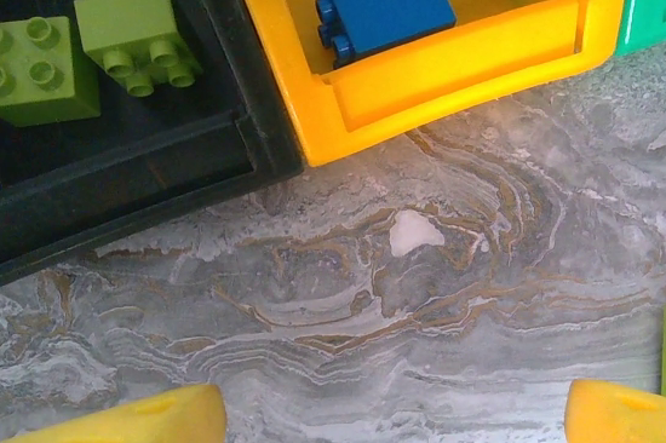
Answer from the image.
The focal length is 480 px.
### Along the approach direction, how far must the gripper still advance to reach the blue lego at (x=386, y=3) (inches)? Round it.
5 inches

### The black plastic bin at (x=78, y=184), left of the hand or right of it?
left

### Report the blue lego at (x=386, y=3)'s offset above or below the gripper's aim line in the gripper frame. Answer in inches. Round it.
3 inches up

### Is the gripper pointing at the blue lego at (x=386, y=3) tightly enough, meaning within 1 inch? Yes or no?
no

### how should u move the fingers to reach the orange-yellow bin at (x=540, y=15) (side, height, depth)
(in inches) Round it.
2 inches to the right, 3 inches up, 4 inches forward

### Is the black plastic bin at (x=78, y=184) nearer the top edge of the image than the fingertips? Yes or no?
yes

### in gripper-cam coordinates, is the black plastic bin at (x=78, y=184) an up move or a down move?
up

